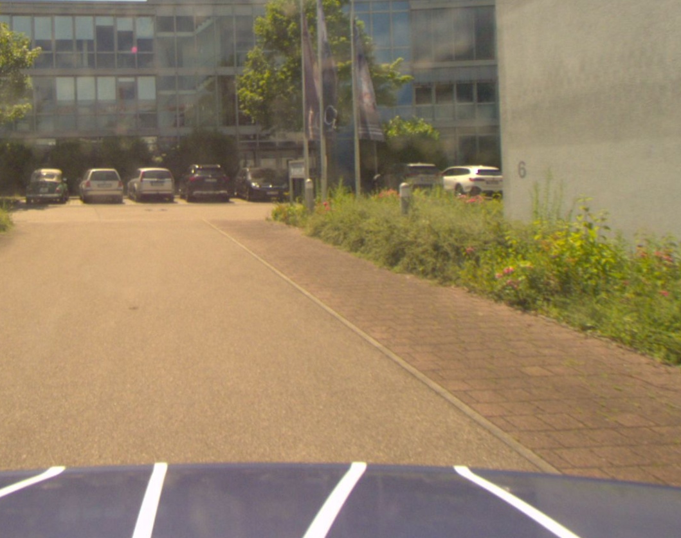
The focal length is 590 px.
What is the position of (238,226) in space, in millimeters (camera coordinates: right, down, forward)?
(-2874, -1118, 16178)

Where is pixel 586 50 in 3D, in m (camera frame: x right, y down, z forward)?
(4.47, -4.25, 12.64)

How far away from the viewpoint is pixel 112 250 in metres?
11.0

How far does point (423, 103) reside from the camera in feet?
125

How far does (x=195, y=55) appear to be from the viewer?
34507 millimetres

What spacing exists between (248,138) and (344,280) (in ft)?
96.5

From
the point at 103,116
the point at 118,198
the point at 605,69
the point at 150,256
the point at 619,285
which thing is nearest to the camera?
the point at 619,285

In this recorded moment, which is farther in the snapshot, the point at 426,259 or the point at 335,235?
the point at 335,235

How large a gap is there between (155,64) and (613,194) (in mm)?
28632

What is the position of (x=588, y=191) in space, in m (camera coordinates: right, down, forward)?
(4.48, -1.60, 13.17)

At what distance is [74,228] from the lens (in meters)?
14.4

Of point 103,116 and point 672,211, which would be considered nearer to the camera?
point 672,211

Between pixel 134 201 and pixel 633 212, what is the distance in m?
19.3

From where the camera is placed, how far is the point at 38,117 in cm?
2942

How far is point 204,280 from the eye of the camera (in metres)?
8.59

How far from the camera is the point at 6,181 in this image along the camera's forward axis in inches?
1014

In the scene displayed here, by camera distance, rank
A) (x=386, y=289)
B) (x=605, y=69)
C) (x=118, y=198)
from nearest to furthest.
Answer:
(x=386, y=289)
(x=605, y=69)
(x=118, y=198)

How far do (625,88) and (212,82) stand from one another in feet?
85.5

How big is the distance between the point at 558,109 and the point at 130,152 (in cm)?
2102

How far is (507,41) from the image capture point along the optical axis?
49.1 feet

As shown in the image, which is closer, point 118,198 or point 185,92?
point 118,198

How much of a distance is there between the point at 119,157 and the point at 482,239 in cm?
2348

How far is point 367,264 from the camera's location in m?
10.0
